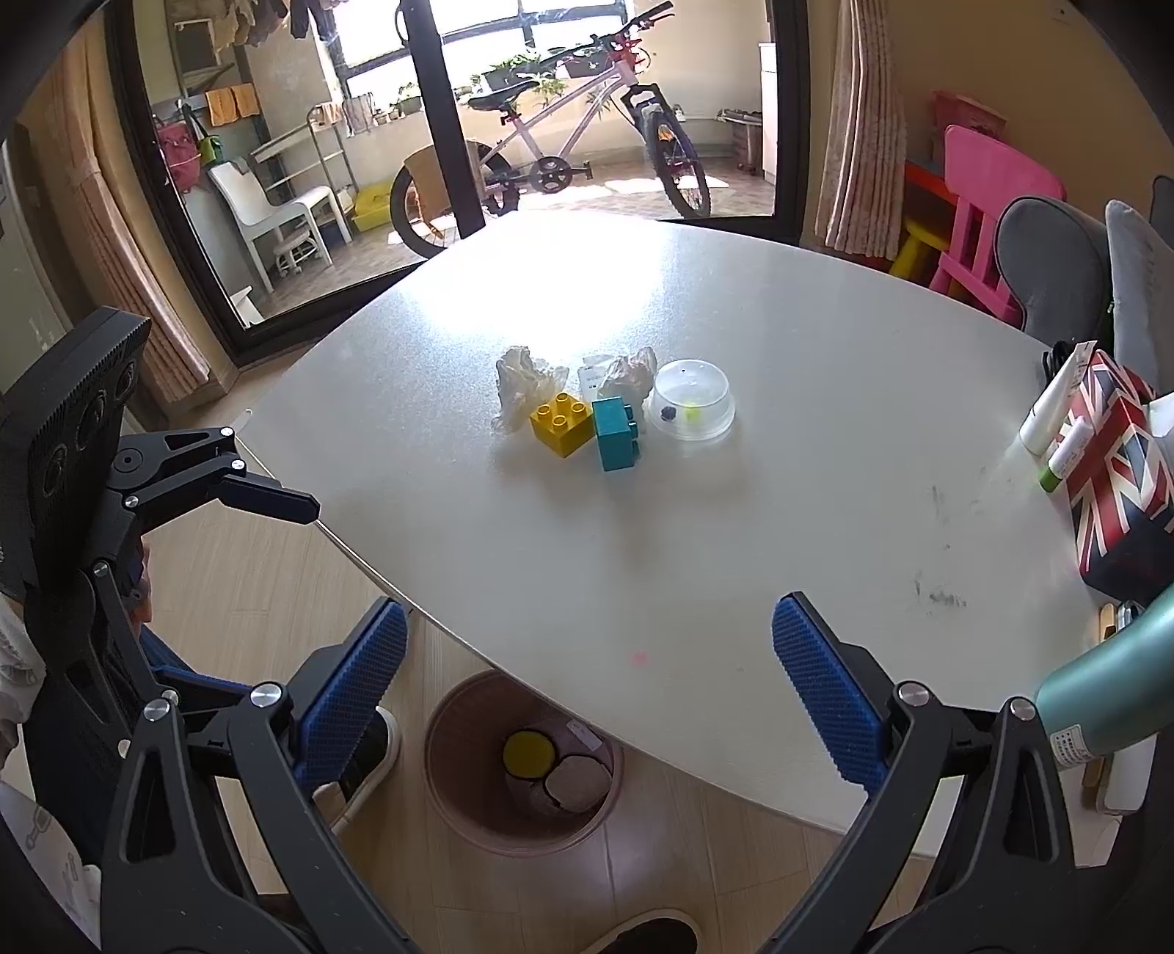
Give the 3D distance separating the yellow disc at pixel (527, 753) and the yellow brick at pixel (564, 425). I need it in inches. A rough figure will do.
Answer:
Estimated: 19 inches.
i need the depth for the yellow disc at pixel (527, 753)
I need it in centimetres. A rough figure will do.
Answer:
Approximately 53 centimetres.
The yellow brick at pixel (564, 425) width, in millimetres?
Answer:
I'd estimate 38 millimetres.
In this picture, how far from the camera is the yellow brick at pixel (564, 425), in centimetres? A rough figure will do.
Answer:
Around 28 centimetres.
